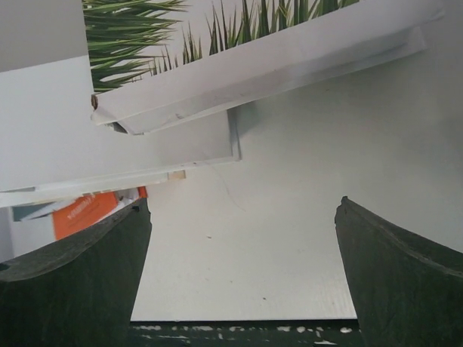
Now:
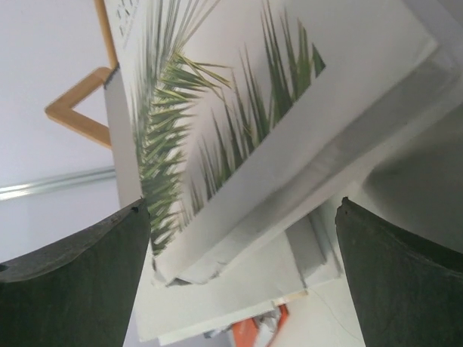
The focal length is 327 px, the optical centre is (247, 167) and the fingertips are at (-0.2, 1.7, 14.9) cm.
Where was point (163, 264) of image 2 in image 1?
[110, 103]
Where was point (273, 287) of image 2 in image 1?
[200, 152]
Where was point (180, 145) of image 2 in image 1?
out of view
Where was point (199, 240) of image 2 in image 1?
[177, 87]
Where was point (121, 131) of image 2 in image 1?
out of view
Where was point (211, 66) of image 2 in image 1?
out of view
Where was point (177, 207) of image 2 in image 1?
[155, 52]
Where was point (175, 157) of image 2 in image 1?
[167, 3]
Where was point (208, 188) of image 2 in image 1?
[214, 44]
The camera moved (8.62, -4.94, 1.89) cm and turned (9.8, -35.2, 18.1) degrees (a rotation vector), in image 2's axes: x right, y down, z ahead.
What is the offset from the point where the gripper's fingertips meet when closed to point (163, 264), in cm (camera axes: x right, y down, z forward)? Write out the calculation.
Match in image 1: (110, 103)
Lens distortion: small
Without the rotation = (110, 103) rotated by (-9.8, 35.2, -18.1) degrees = (314, 174)
Shift in x = 314 - 163 = 151 px
Pixels from centre = 314 - 247 = 67 px
Depth = (focal length * move right - pixels from centre * move ahead) / shift = (327 * 8.62 - 67 * 1.89) / 151 = (2818.74 - 126.63) / 151 = 2692.11 / 151 = 17.8 cm
Right of the camera = (x - centre x) * depth / focal length = (163 - 247) * 17.8 / 327 = -4.6 cm
Down from the camera = (y - centre y) * depth / focal length = (264 - 167) * 17.8 / 327 = 5.3 cm
From the fingertips = (right, down, depth) - fingertips = (-4.6, 5.3, 17.8) - (-0.2, 1.7, 14.9) = (-4.4, 3.6, 2.9) cm
Would closing now pinch that exact spot? no
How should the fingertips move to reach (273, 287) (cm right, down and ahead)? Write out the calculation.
Match in image 1: (200, 152)
Lens distortion: small
Without the rotation = (200, 152) rotated by (-9.8, 35.2, -18.1) degrees = (418, 193)
Shift in x = 418 - 273 = 145 px
Pixels from centre = 418 - 247 = 171 px
Depth = (focal length * move right - pixels from centre * move ahead) / shift = (327 * 8.62 - 171 * 1.89) / 145 = (2818.74 - 323.19) / 145 = 2495.55 / 145 = 17.2 cm
Right of the camera = (x - centre x) * depth / focal length = (273 - 247) * 17.2 / 327 = 1.4 cm
Down from the camera = (y - centre y) * depth / focal length = (287 - 167) * 17.2 / 327 = 6.3 cm
From the fingertips = (right, down, depth) - fingertips = (1.4, 6.3, 17.2) - (-0.2, 1.7, 14.9) = (1.6, 4.6, 2.3) cm
Would closing now pinch that exact spot? no
